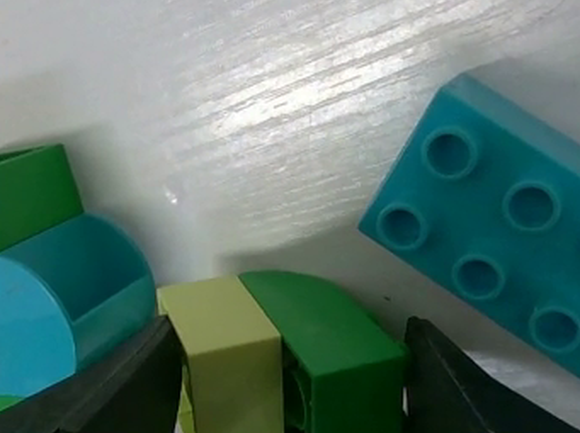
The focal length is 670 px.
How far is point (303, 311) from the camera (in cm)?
14.2
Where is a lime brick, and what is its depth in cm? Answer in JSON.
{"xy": [228, 376], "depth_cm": 13.1}
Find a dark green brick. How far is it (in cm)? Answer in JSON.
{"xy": [339, 382], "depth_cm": 12.3}
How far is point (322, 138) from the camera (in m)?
0.14
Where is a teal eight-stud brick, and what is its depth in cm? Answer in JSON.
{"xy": [563, 264], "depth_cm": 11.3}
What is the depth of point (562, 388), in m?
0.14
